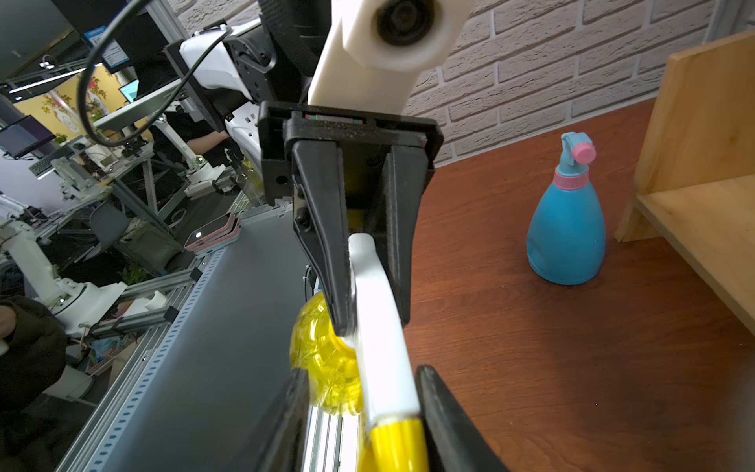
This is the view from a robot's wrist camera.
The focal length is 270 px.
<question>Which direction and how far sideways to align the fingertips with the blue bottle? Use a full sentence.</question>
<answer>The left/right displacement of the blue bottle relative to the tool tip is 238 millimeters right.</answer>
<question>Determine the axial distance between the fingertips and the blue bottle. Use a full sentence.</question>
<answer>The gripper's remaining advance to be level with the blue bottle is 221 millimeters.</answer>
